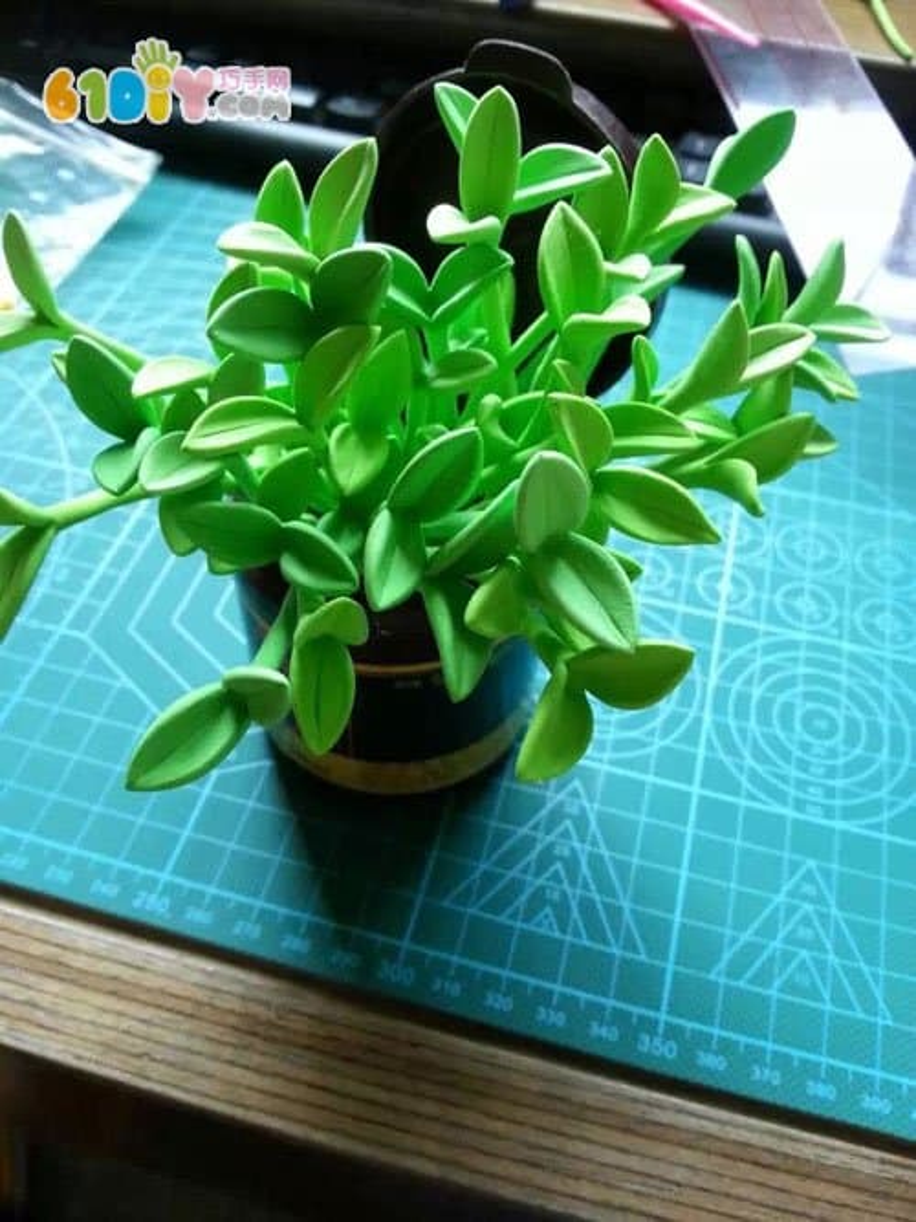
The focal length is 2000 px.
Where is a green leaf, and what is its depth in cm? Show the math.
Position in the image: (490, 156)
Endpoints: (479, 218), (499, 85)
Size in pixels = √((499 − 479)² + (218 − 85)²) = 134 px
Physical size ≈ 2.6 cm
Depth = focal length × physical size ÷ size in pixels = 2000 × 2.6 ÷ 134 = 38.8 cm
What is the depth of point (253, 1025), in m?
0.446
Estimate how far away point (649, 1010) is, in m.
0.457
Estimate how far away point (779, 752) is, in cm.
51.3
